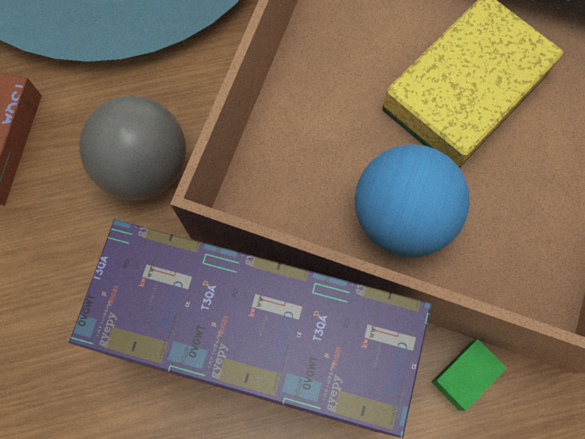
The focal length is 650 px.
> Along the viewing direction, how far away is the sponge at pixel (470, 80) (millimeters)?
429 mm.
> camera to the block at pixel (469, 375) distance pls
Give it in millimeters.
390 mm.
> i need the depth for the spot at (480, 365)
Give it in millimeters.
391 mm.
